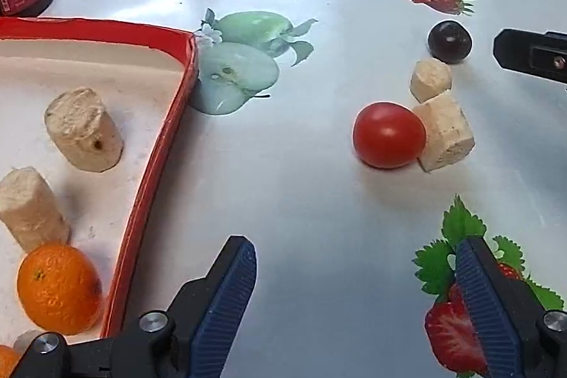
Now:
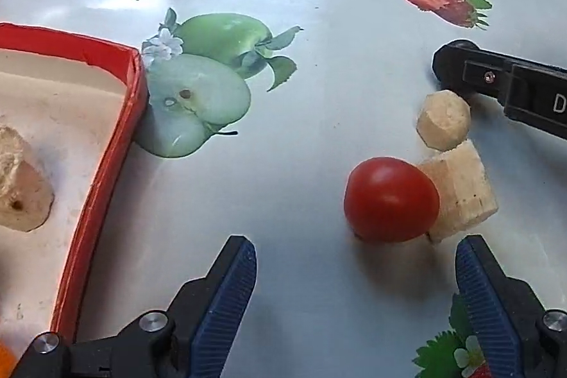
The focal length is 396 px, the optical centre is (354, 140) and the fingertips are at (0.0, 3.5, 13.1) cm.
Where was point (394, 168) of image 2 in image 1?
[389, 109]
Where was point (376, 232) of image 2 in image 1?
[377, 157]
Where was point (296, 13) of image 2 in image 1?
[311, 9]
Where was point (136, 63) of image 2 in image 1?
[192, 42]
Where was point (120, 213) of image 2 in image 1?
[179, 157]
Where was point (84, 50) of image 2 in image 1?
[147, 36]
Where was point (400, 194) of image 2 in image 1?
[395, 127]
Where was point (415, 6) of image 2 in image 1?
[409, 0]
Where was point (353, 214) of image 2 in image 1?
[358, 144]
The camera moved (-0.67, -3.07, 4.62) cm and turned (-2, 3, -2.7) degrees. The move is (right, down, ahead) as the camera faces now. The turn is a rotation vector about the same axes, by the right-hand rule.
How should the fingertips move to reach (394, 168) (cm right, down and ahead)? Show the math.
Same point in image 1: (389, 109)
Lens distortion: small
With the camera's turn undone = (389, 109) rotated by (2, -3, 2.7) degrees = (370, 96)
Parallax in y = 96 − 168 = -72 px
Pixels from centre = 96 − 140 = -44 px
Depth = (focal length × move down − pixels from centre × move ahead) / parallax = (396 × (-3.07) − (-44) × 4.62) / (-72) = (-1215.72 − (-203.28)) / (-72) = -1012.44 / (-72) = 14.1 cm
Right of the camera = (x − centre x) × depth / focal length = (394 − 354) × 14.1 / 396 = 1.4 cm
Down from the camera = (y − centre y) × depth / focal length = (168 − 140) × 14.1 / 396 = 1.0 cm
Offset = (right, down, depth) − fingertips = (1.4, 1.0, 14.1) − (0.0, 3.5, 13.1) = (1.4, -2.5, 1.0) cm
Is that point where the fingertips would close? no
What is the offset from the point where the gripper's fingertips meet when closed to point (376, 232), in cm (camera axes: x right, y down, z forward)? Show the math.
Same point in image 1: (377, 157)
Lens distortion: small
With the camera's turn undone = (377, 157) rotated by (2, -3, 2.7) degrees = (356, 144)
Parallax in y = 144 − 232 = -88 px
Pixels from centre = 144 − 140 = 4 px
Depth = (focal length × move down − pixels from centre × move ahead) / parallax = (396 × (-3.07) − 4 × 4.62) / (-88) = (-1215.72 − 18.48) / (-88) = -1234.2 / (-88) = 14.0 cm
Right of the camera = (x − centre x) × depth / focal length = (376 − 354) × 14.0 / 396 = 0.8 cm
Down from the camera = (y − centre y) × depth / focal length = (232 − 140) × 14.0 / 396 = 3.3 cm
Offset = (right, down, depth) − fingertips = (0.8, 3.3, 14.0) − (0.0, 3.5, 13.1) = (0.8, -0.2, 0.9) cm
Is that point where the fingertips would close? maybe
